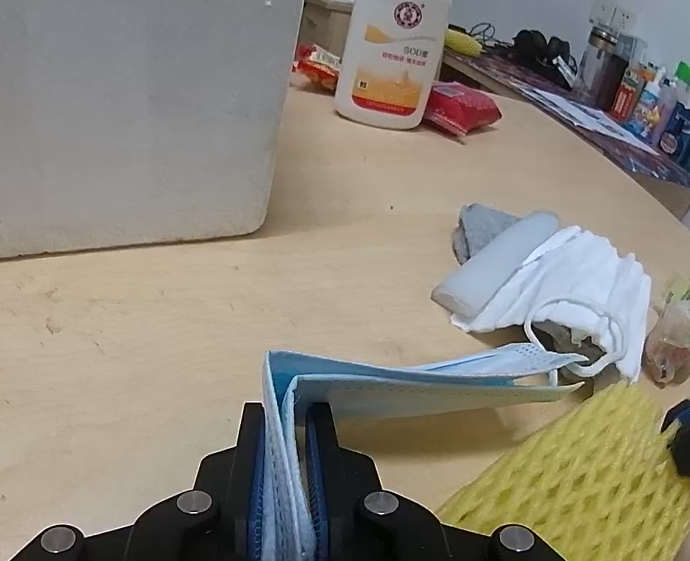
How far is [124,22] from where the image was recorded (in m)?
0.118

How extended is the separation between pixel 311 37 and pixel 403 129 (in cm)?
156.5

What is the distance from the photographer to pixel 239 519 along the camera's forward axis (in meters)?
0.068

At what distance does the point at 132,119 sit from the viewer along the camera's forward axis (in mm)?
143

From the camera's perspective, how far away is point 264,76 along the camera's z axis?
153mm

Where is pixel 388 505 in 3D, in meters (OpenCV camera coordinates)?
(0.009, 0.041, 0.075)

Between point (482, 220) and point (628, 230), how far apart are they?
0.766 feet

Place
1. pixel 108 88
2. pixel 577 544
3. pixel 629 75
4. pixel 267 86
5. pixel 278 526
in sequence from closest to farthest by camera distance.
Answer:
pixel 278 526
pixel 577 544
pixel 108 88
pixel 267 86
pixel 629 75

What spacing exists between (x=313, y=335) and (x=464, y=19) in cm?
186.9

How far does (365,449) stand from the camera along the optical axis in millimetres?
136

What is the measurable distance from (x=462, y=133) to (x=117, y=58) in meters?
0.315

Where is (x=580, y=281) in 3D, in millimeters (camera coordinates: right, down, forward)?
(110, 0, 186)

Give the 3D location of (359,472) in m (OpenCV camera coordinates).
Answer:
(0.004, 0.039, 0.085)

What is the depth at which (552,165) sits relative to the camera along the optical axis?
0.420 metres

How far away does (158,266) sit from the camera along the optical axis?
0.176 metres

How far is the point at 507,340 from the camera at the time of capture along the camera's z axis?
0.632 feet

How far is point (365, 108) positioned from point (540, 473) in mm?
313

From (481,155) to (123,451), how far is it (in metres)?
0.363

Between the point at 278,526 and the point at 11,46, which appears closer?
the point at 278,526

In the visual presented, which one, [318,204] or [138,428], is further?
[318,204]

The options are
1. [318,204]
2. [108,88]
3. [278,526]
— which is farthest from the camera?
[318,204]

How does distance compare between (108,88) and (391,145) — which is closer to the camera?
(108,88)

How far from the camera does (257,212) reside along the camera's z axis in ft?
0.645
